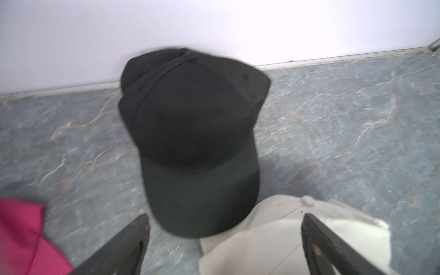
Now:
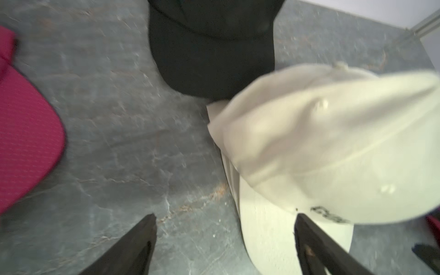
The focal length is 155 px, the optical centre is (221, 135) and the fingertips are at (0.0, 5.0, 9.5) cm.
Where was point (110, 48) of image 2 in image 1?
[112, 191]
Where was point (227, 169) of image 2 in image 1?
out of view
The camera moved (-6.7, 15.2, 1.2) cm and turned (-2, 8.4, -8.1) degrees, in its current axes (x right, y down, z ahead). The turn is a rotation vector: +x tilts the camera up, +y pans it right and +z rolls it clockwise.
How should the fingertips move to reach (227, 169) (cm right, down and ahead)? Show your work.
Same point in image 1: out of view, so can't triangulate
Estimated depth ≈ 20.0 cm
Right of the camera ≈ 0.8 cm
Down from the camera ≈ 4.1 cm
Offset = (right, down, depth) - fingertips = (0.8, 4.1, 20.0) - (0.0, 5.0, 9.5) = (0.8, -0.9, 10.5) cm
Between the fingers? no
